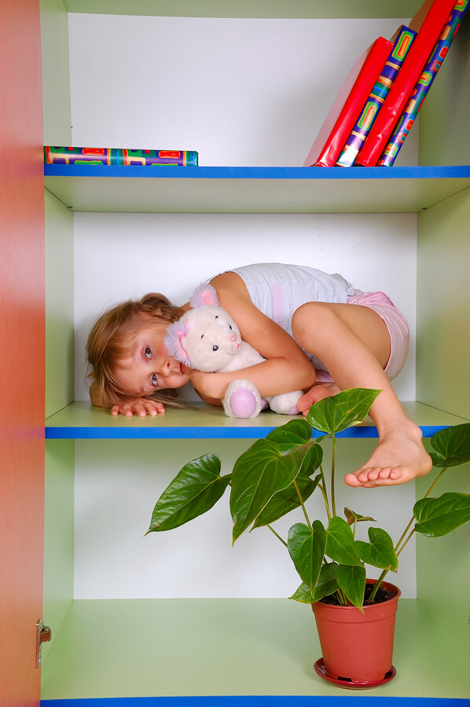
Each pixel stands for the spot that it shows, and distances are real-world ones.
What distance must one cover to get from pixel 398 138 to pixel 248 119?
0.45 metres

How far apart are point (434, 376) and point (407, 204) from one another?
0.36 metres

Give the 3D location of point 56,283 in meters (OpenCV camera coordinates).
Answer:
(-0.34, -0.13, 1.27)

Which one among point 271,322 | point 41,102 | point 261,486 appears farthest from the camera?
point 271,322

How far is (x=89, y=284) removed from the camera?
1478mm

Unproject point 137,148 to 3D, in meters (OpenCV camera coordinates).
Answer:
(-0.21, -0.45, 1.46)

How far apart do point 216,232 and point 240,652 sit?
2.81ft

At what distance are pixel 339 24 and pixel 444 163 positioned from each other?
41 cm

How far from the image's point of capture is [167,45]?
4.77 feet

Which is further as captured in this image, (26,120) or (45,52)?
(45,52)

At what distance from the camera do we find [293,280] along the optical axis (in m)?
1.39

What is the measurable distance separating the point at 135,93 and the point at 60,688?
1.17 meters

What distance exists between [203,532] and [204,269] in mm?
587

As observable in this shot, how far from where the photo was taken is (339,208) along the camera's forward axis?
4.65 feet

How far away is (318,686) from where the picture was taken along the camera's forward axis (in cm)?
111

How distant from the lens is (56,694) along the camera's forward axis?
1094mm

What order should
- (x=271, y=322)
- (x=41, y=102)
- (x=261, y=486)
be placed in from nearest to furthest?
(x=261, y=486) < (x=41, y=102) < (x=271, y=322)

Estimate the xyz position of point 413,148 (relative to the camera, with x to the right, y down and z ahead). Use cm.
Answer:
(39, -46, 149)

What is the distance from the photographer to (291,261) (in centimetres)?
150

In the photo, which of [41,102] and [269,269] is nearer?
[41,102]

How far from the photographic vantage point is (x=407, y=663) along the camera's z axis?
46.4 inches

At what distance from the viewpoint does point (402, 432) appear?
1.02 meters

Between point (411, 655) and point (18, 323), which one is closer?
point (18, 323)
